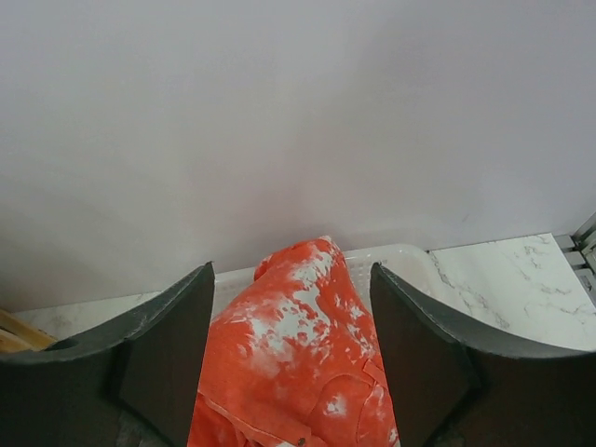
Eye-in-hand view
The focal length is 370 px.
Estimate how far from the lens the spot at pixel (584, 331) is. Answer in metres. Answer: 0.492 m.
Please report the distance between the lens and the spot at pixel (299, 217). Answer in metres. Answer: 0.459 m.
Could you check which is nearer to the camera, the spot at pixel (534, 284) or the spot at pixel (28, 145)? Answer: The spot at pixel (28, 145).
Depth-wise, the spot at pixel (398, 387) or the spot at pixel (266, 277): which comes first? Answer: The spot at pixel (398, 387).
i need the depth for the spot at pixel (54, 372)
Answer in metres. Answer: 0.051 m.
